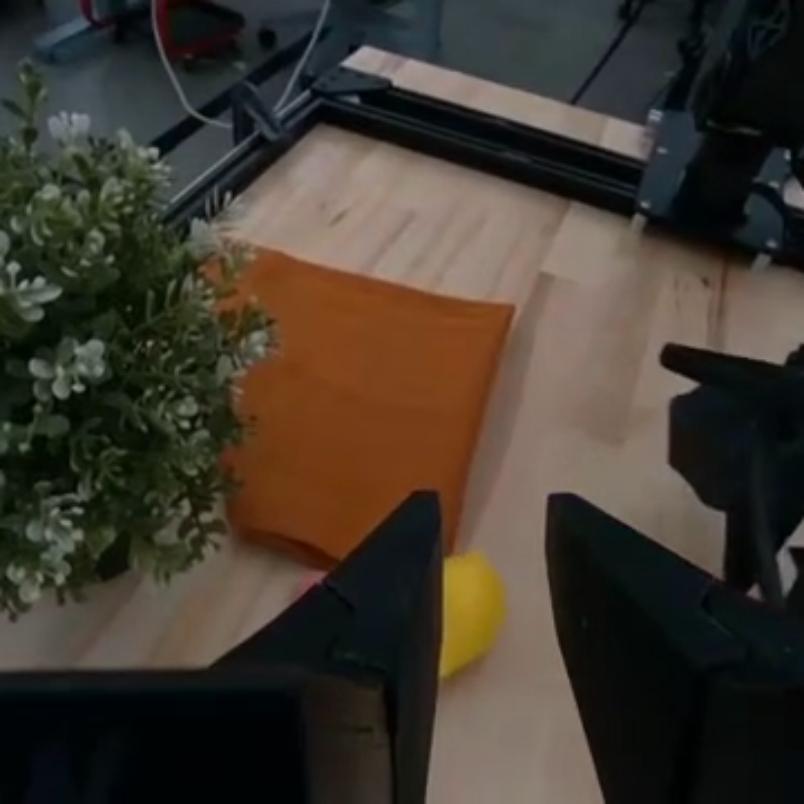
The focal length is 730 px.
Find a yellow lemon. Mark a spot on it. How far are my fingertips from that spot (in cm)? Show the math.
Where the fingertips would meet: pixel (498, 535), depth ≈ 11.0 cm
Yellow lemon: pixel (474, 590), depth ≈ 33.3 cm
Forward = object depth − fingertip depth = 33.3 − 11.0 = 22.3 cm
Right of the fingertips ≈ 1.0 cm
Down from the fingertips ≈ 6.4 cm
Straight-line distance = √(forward² + right² + down²) = √(22.3² + 1.0² + 6.4²) = 23.2 cm
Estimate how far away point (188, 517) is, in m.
0.26
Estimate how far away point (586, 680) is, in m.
0.09
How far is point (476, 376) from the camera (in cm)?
46.9
